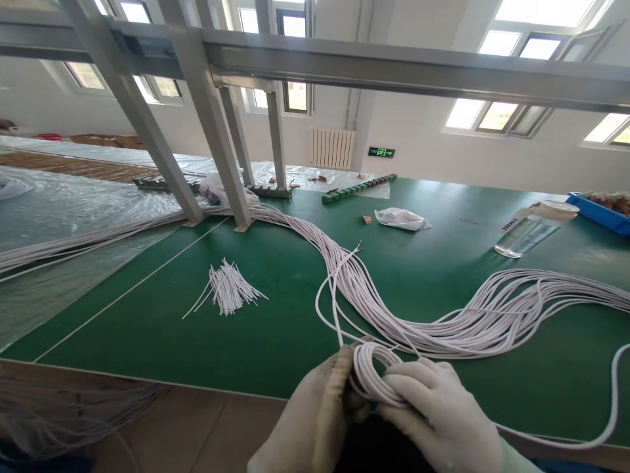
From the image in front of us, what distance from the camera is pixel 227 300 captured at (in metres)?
0.406

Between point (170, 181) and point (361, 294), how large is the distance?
0.555 meters

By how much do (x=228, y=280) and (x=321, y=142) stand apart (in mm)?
2903

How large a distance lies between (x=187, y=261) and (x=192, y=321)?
0.614 feet

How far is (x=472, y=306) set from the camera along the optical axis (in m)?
0.370

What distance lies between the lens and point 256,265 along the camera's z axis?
0.488 m

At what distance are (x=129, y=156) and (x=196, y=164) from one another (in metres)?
0.341

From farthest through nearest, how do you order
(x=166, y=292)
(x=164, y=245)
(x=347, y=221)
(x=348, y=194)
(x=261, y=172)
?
(x=261, y=172), (x=348, y=194), (x=347, y=221), (x=164, y=245), (x=166, y=292)

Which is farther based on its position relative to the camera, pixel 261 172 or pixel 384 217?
pixel 261 172

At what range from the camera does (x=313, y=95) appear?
2.223 metres

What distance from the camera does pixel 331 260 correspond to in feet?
1.574

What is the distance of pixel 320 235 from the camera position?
550mm

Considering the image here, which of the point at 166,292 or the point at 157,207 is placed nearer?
the point at 166,292

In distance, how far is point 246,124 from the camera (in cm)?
268.3

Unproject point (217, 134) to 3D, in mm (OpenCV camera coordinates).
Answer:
(-185, -262, 427)

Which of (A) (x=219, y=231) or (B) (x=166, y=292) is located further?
(A) (x=219, y=231)

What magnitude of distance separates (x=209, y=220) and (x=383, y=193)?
2.239ft

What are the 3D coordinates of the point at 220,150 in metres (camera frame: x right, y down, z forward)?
(-0.186, -0.231, 0.446)

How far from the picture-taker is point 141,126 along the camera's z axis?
0.444m

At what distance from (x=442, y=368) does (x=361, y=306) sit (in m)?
0.161

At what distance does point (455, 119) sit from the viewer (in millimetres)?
2407

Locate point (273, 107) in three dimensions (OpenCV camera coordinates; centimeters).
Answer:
(-11.5, -49.2, 61.4)

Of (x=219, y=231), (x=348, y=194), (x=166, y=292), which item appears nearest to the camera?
(x=166, y=292)
